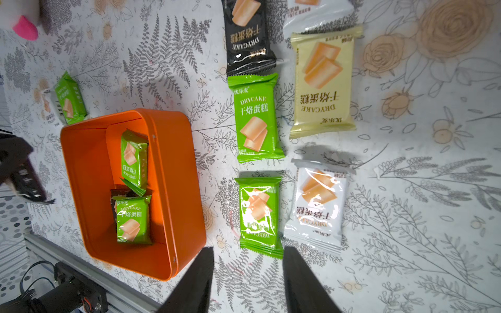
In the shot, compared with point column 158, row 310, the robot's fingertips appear higher.
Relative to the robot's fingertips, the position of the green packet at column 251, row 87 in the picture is higher.
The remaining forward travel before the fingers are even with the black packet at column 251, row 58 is 12.4 centimeters.
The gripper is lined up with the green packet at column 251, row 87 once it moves 0.2 centimeters to the right and 6.8 centimeters up.
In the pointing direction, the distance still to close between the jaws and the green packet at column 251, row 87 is 11.6 centimeters.
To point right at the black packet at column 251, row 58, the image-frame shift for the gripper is up.
